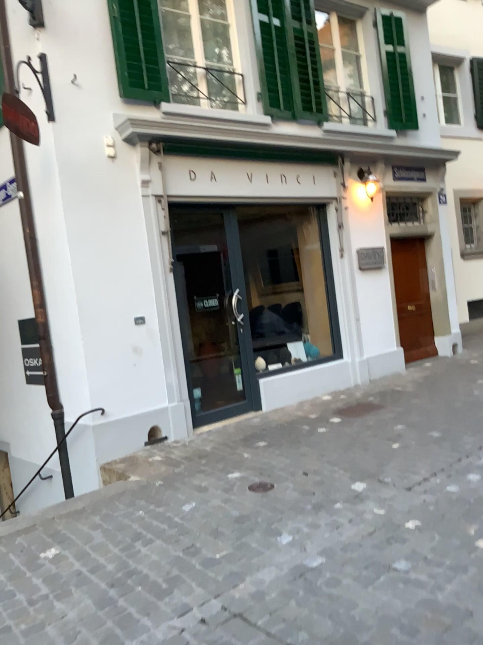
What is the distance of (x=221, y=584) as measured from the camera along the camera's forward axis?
8.71 feet

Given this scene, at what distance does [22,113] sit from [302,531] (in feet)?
11.9

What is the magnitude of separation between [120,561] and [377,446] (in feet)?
7.61

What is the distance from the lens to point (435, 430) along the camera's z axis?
15.0ft

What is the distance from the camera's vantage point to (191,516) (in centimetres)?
346

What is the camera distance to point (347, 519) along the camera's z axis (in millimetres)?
3188

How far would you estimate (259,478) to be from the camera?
400 centimetres

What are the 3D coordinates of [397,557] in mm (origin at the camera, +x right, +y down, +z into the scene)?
(782, 1200, 2674)

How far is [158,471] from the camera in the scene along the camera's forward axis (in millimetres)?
4402

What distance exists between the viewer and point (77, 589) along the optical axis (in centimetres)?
274

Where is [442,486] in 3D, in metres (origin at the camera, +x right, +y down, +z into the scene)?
(1.30, 1.10, 3.46)

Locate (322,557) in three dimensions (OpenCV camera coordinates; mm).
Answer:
(424, 1251, 2789)

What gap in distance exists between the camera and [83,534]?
3.35 meters

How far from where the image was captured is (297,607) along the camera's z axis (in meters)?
2.38
